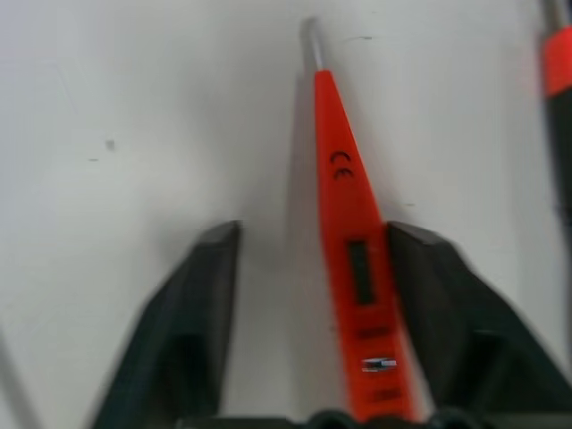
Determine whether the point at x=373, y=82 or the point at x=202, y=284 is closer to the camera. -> The point at x=202, y=284, it seems.
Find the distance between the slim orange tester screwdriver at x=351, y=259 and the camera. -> About 9.3 centimeters.
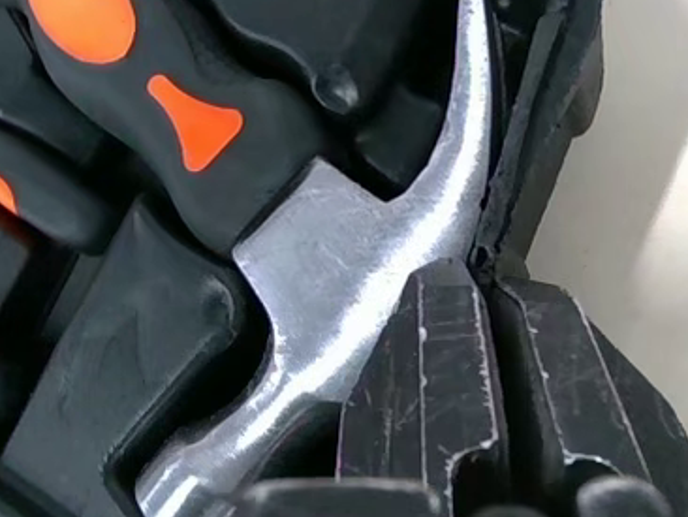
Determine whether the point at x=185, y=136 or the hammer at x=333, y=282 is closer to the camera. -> The hammer at x=333, y=282, it seems.
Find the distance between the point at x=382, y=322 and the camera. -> About 10.3 centimeters.
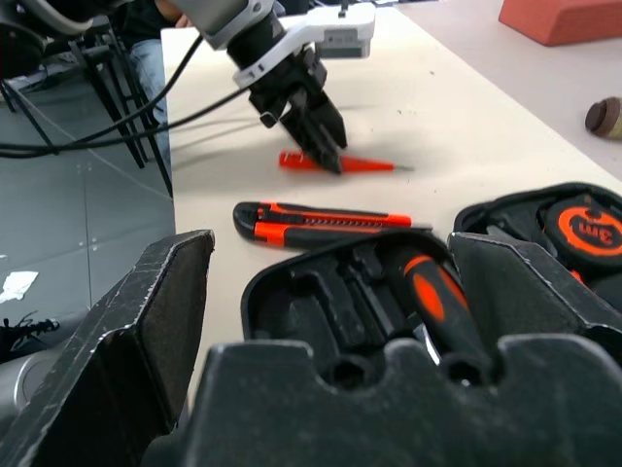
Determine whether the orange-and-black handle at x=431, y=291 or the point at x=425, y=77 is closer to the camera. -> The orange-and-black handle at x=431, y=291, it seems.
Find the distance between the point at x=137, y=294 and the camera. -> About 6.4 centimeters.
